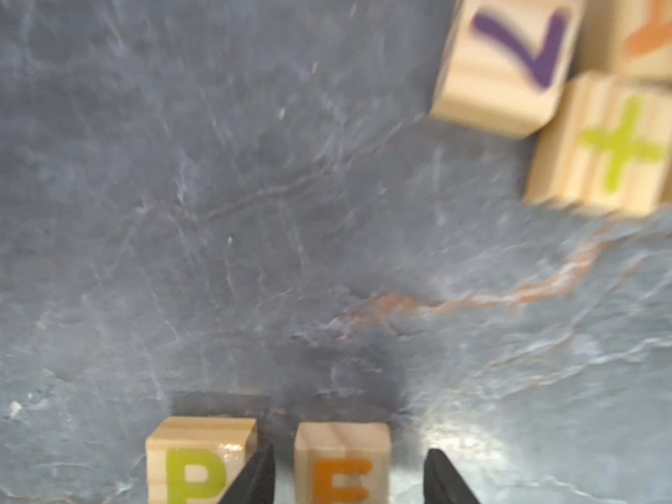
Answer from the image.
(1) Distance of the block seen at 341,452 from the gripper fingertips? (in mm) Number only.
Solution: 4
